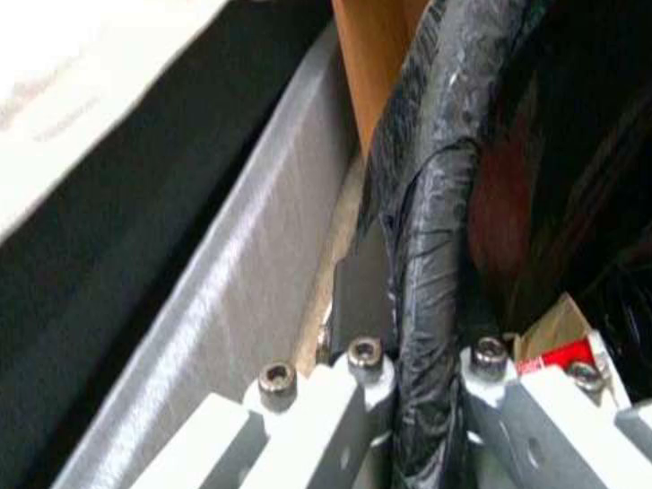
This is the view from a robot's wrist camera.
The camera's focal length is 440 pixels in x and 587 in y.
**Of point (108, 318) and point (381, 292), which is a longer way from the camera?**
point (108, 318)

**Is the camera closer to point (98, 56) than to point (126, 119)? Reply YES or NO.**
YES.

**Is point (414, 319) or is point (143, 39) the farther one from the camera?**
point (143, 39)

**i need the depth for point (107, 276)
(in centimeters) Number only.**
40.2

